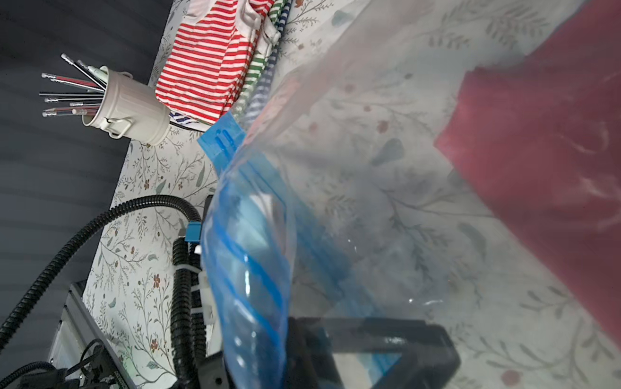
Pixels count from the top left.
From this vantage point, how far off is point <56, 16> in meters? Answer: 0.518
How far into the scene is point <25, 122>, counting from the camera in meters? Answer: 0.522
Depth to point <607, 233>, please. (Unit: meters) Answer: 0.196
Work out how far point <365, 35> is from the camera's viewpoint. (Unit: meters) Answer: 0.311
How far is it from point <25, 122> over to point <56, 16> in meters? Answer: 0.192
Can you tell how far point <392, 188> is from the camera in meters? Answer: 0.272
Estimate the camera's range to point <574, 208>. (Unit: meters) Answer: 0.204
